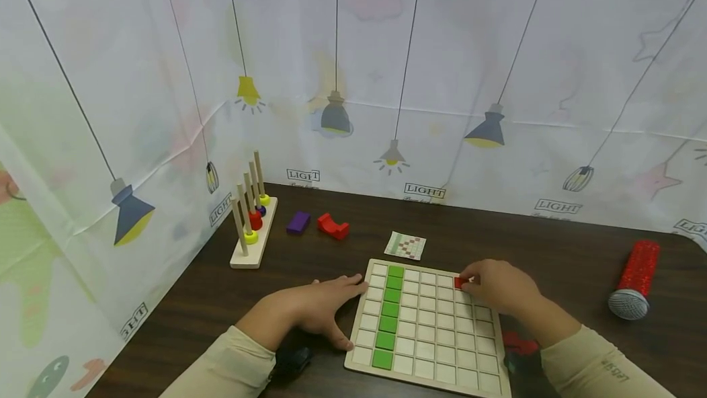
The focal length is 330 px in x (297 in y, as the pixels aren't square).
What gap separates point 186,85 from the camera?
484 millimetres

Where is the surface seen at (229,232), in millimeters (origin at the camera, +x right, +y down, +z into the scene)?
(-254, 76, 680)

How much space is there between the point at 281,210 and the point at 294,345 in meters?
0.392

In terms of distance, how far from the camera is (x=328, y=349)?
46.3 cm

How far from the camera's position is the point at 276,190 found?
82.5cm

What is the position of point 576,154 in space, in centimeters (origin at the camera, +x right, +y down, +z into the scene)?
(41.7, -9.2, 61.9)

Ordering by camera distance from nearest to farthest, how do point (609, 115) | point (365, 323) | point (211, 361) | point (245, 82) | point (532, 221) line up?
1. point (211, 361)
2. point (365, 323)
3. point (609, 115)
4. point (245, 82)
5. point (532, 221)

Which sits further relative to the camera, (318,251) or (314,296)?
(318,251)

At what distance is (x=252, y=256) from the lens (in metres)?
0.609

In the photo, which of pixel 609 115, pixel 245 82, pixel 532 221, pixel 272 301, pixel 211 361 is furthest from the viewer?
pixel 532 221

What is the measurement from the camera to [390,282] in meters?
0.572

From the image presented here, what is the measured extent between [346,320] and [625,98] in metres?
0.604

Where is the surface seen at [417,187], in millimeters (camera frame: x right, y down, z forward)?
(148, -29, 762)

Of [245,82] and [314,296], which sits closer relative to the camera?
[314,296]

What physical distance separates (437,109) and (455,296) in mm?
373

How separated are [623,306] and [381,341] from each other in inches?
15.15

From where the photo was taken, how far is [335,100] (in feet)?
2.172

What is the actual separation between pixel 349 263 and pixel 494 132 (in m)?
0.381

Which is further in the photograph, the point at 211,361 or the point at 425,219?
the point at 425,219

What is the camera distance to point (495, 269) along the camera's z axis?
464 mm

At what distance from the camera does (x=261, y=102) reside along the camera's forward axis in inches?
27.21

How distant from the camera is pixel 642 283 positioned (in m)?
0.541

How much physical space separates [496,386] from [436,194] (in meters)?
0.437
